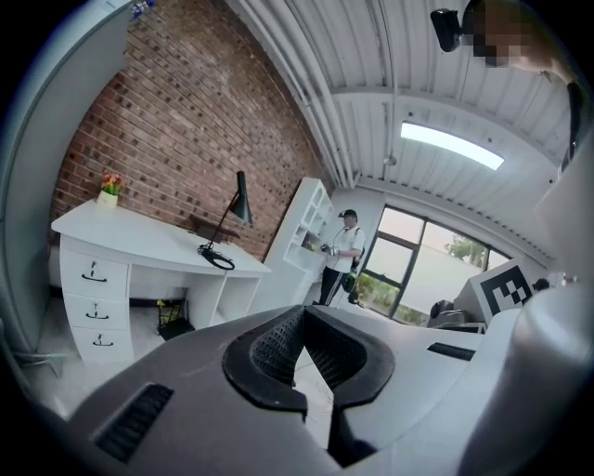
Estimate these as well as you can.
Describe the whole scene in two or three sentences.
A fisheye view looks past a gripper into a bright room with a brick wall, a white ribbed ceiling and large windows. A white desk with drawers stands along the brick wall, holding a black desk lamp and a small pot of flowers. A person in a cap and a light shirt stands near white shelves at the back, and part of another person with a blurred face is visible at the upper right.

I'm wondering how far the spot at pixel x=405, y=312 is from the lamp seen at x=238, y=197. In meters, please. Just the number.
3.13

The spot at pixel x=292, y=266 — depth? In meters, please. Just the number.
1.61

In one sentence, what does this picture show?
It shows a wide-angle view from a gripper of a room with a white desk against a brick wall and a person standing near some shelves in the background.

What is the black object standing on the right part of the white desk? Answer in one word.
Lamp

